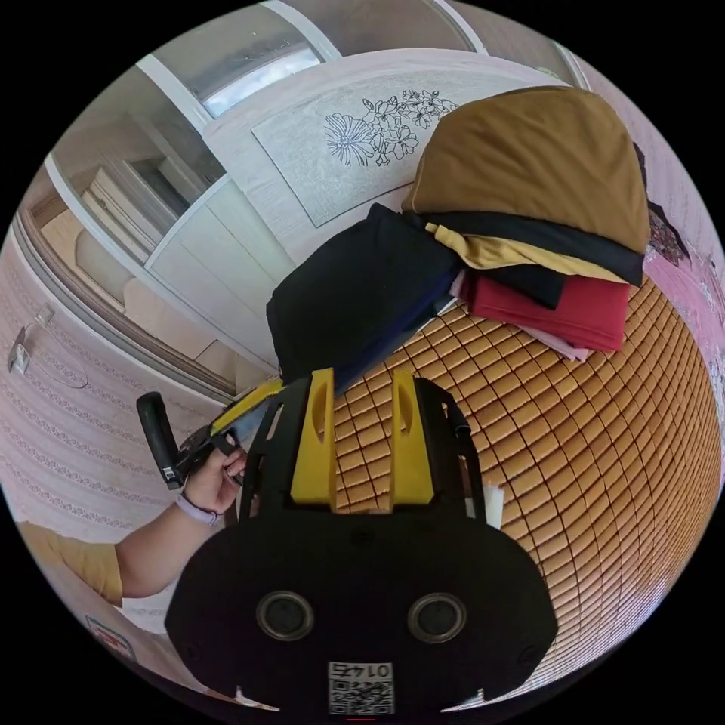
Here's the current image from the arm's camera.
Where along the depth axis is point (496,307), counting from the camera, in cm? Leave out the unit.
25.1
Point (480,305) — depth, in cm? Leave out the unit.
26.1
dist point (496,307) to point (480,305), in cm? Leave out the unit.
2.3
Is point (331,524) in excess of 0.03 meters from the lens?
Yes
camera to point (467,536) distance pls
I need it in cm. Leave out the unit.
4.1
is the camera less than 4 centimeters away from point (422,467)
No
